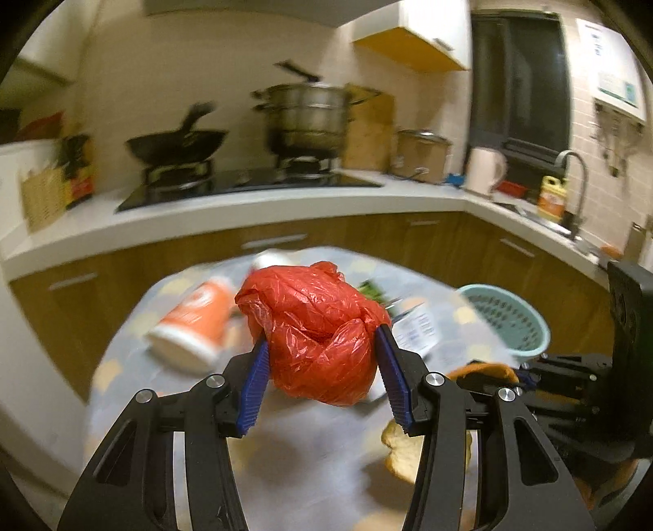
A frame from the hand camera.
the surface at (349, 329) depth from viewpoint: 4.4 inches
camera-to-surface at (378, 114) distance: 42.9 inches
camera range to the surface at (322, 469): 6.5 inches
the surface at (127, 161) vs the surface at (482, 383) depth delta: 20.9 inches
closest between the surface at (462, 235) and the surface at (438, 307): The surface at (438, 307)
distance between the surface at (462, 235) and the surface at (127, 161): 53.1 inches
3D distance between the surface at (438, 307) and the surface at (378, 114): 43.8 inches
